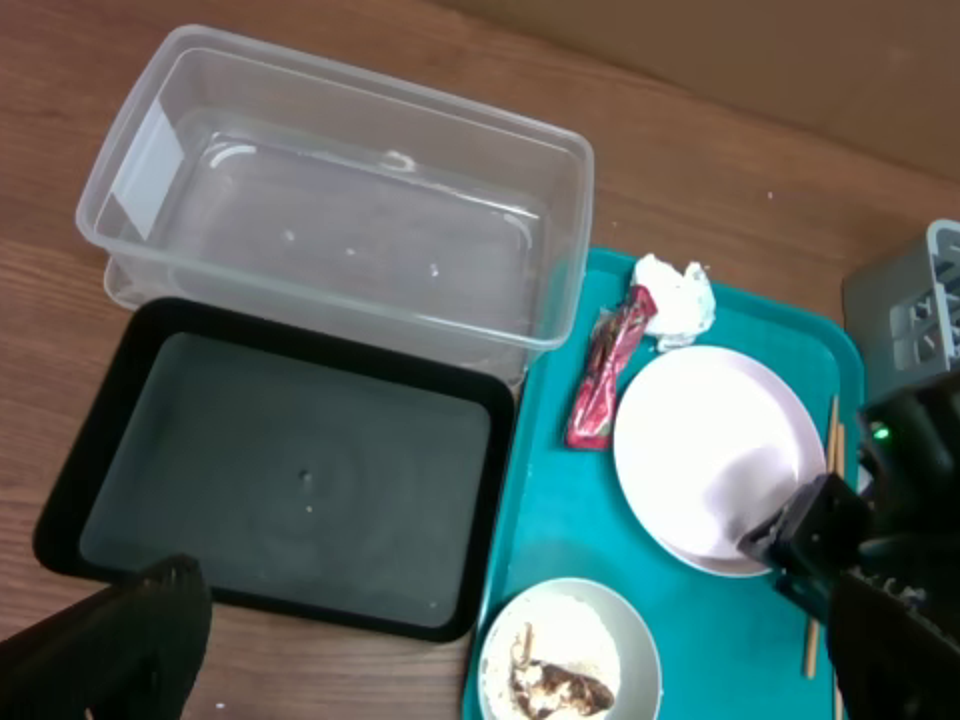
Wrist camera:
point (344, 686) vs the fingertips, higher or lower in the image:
lower
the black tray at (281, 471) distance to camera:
454 mm
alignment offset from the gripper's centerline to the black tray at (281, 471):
left 168 mm and down 197 mm
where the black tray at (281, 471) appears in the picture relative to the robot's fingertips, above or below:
above
